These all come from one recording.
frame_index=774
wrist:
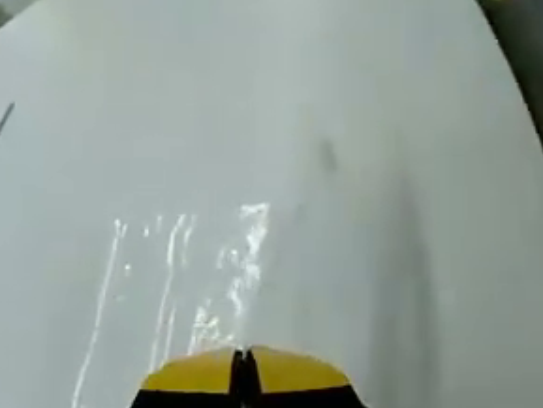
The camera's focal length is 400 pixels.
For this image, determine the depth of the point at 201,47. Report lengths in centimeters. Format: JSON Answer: {"answer_cm": 33.2}
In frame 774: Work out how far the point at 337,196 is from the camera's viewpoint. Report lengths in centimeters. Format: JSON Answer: {"answer_cm": 21.0}
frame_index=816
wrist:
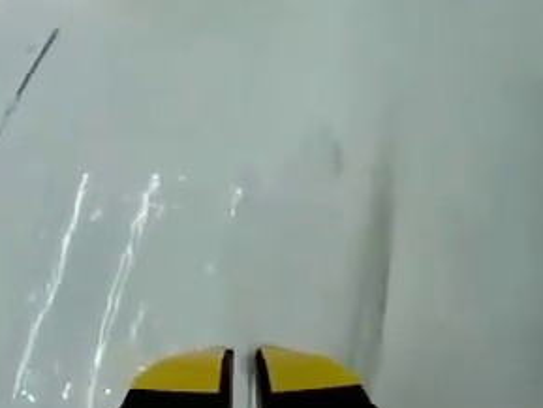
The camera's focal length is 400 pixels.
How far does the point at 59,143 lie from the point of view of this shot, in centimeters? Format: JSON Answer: {"answer_cm": 30.6}
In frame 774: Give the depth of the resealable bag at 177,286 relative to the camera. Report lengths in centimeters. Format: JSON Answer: {"answer_cm": 22.3}
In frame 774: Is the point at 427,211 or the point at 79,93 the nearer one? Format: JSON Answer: {"answer": "point at 427,211"}
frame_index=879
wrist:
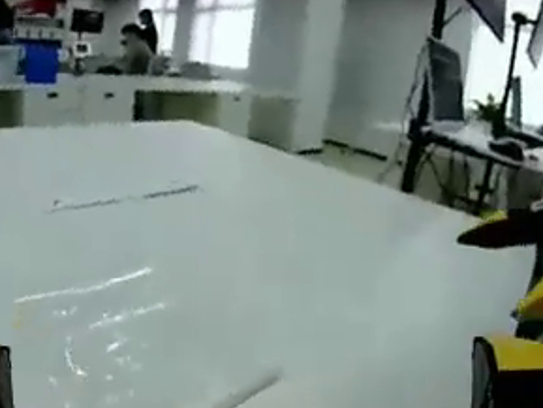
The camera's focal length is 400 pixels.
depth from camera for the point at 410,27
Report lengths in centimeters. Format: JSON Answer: {"answer_cm": 447.5}
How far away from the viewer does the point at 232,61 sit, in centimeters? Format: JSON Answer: {"answer_cm": 529.8}
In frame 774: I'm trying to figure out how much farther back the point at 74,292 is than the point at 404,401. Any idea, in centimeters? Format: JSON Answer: {"answer_cm": 10.4}
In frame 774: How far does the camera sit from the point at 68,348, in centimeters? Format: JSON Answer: {"answer_cm": 23.1}
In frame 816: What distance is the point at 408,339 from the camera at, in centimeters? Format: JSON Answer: {"answer_cm": 14.9}
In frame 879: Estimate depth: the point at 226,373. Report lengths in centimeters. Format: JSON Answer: {"answer_cm": 31.0}
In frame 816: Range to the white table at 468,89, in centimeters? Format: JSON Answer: {"answer_cm": 18.5}
